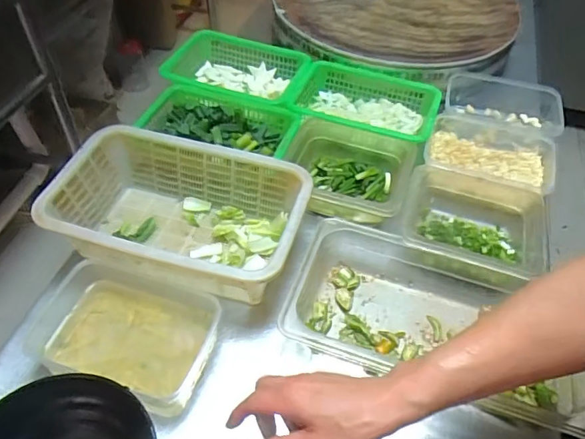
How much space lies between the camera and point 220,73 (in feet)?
2.863

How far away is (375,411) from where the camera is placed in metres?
0.362

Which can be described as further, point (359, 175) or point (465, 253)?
point (359, 175)

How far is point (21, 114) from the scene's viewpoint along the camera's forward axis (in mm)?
1331

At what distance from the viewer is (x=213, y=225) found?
65.8cm

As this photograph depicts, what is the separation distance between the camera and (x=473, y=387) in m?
0.355

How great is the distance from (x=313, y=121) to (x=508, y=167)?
298mm

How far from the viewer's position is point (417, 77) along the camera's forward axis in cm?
80.0

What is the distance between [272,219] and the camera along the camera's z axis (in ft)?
2.112

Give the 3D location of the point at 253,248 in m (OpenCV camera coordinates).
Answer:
(-0.050, 0.037, 0.625)

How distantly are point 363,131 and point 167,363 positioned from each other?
1.348 feet

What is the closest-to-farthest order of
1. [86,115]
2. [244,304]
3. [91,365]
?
1. [91,365]
2. [244,304]
3. [86,115]

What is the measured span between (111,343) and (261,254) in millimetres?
203

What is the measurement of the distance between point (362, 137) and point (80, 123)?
4.160 feet

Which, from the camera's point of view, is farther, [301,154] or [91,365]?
[301,154]

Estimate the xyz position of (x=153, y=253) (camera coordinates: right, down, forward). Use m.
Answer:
(-0.146, 0.035, 0.518)

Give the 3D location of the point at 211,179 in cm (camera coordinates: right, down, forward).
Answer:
(-10.8, -5.3, 65.2)

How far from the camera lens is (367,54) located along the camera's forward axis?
820 mm

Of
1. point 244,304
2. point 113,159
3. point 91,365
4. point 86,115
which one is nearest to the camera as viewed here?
point 91,365

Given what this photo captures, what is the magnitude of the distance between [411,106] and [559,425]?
0.524 meters

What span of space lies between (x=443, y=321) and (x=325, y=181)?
252 millimetres

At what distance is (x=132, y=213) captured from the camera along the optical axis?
69.9 centimetres

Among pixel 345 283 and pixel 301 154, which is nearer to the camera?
pixel 345 283
